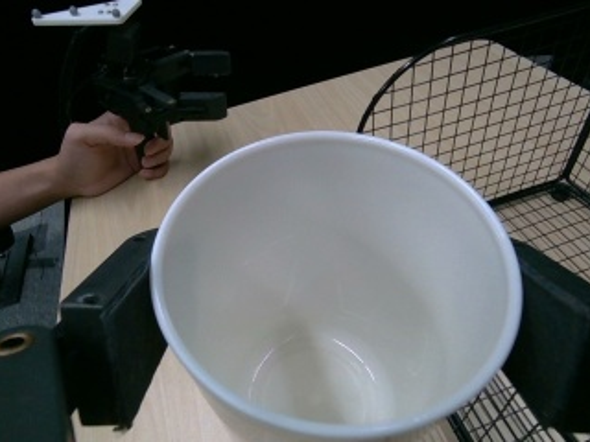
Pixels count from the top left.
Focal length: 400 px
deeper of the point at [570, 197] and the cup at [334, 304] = point at [570, 197]
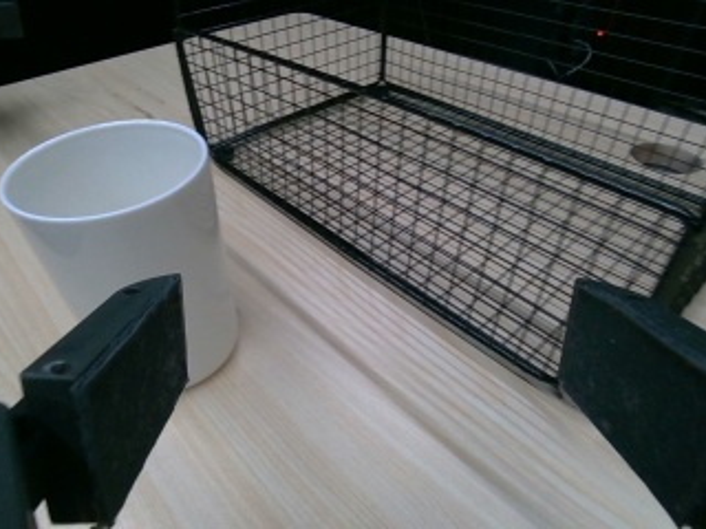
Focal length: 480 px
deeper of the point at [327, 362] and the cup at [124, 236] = point at [327, 362]
